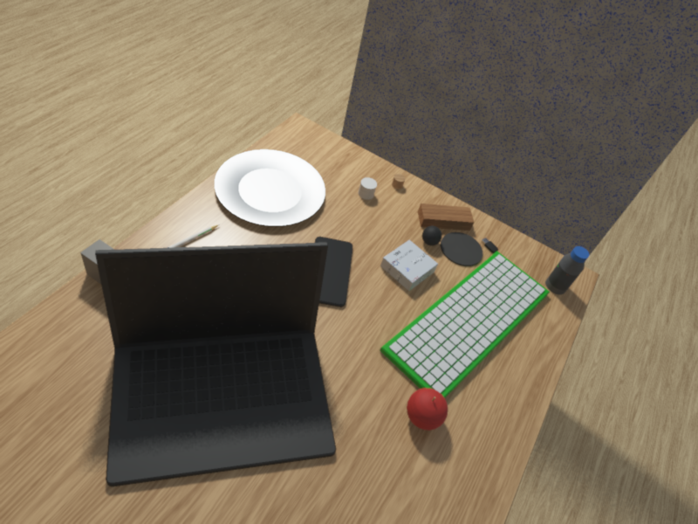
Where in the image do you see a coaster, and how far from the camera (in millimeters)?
[461,249], 1118 millimeters

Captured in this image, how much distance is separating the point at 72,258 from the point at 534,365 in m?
1.642

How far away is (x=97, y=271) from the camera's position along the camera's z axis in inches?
35.17

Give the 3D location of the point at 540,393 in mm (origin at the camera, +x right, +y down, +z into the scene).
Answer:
(325, 223, 937)

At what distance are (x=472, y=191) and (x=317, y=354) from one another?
2.810 feet

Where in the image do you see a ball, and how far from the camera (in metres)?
(432, 236), 1.085 metres

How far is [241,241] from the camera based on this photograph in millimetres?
1033

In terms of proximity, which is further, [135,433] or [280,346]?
[280,346]

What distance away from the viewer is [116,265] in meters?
0.735

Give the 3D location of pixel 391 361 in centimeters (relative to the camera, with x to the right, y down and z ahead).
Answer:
(7.1, 16.5, 92.1)

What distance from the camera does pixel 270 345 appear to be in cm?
88.8

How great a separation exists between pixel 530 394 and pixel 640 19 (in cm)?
77.8

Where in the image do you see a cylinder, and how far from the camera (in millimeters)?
[367, 188], 1145 millimeters

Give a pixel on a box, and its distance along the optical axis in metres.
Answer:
(408, 265), 1.034 metres

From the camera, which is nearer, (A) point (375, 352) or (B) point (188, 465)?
(B) point (188, 465)

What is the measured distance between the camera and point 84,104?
8.156 ft

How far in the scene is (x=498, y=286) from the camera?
1.054m

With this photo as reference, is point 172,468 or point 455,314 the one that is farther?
point 455,314

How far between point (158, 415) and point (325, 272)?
37.9 cm

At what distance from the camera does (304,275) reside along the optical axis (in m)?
0.826

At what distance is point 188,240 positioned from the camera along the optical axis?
3.291ft
